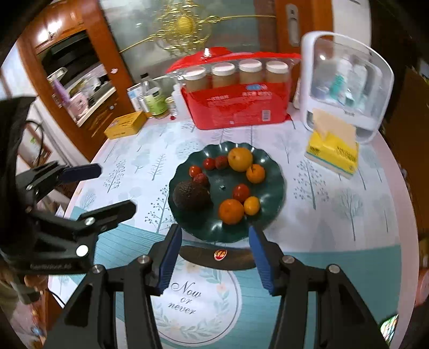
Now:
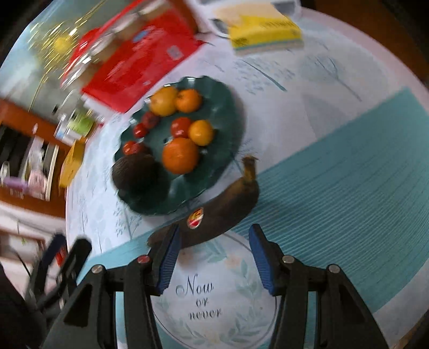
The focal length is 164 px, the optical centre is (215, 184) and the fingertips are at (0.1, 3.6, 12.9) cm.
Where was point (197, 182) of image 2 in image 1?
[230, 233]
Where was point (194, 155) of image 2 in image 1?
[239, 218]
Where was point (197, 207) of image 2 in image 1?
[223, 247]
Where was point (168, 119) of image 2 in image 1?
[233, 173]
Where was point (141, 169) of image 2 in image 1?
[200, 201]
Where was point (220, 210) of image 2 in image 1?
[237, 260]
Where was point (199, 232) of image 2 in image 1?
[215, 263]
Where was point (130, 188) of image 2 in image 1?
[182, 208]
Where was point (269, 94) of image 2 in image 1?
[304, 205]
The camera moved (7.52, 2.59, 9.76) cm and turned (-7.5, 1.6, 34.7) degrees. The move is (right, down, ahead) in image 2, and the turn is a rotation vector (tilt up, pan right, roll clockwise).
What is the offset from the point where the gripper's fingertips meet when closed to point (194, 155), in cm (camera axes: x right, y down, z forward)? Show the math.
Match in image 1: (239, 218)
Lens distortion: small
With the camera's turn undone = (239, 218) rotated by (7.5, -1.6, -34.7) degrees = (243, 179)
Shift in x = 243 - 194 = 49 px
Pixels from centre = 243 - 215 = 28 px
Depth = (focal length · move right - pixels from centre · move ahead) / shift = (164 · 7.52 - 28 · 9.76) / 49 = (1233.28 - 273.28) / 49 = 960 / 49 = 19.6 cm
Right of the camera = (x - centre x) · depth / focal length = (194 - 215) · 19.6 / 164 = -2.5 cm
Down from the camera = (y - centre y) · depth / focal length = (155 - 184) · 19.6 / 164 = -3.5 cm
Offset = (right, down, depth) - fingertips = (-2.5, -3.5, 19.6) - (0.1, 3.6, 12.9) = (-2.6, -7.1, 6.7) cm
Between the fingers? no
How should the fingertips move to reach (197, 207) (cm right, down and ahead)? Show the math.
Match in image 1: (223, 247)
Lens distortion: small
With the camera's turn undone = (223, 247) rotated by (7.5, -1.6, -34.7) degrees = (245, 211)
Shift in x = 245 - 197 = 48 px
Pixels from centre = 245 - 215 = 30 px
Depth = (focal length · move right - pixels from centre · move ahead) / shift = (164 · 7.52 - 30 · 9.76) / 48 = (1233.28 - 292.8) / 48 = 940.48 / 48 = 19.6 cm
Right of the camera = (x - centre x) · depth / focal length = (197 - 215) · 19.6 / 164 = -2.2 cm
Down from the camera = (y - centre y) · depth / focal length = (207 - 184) · 19.6 / 164 = 2.7 cm
Offset = (right, down, depth) - fingertips = (-2.2, 2.7, 19.6) - (0.1, 3.6, 12.9) = (-2.3, -0.9, 6.7) cm
Between the fingers? no
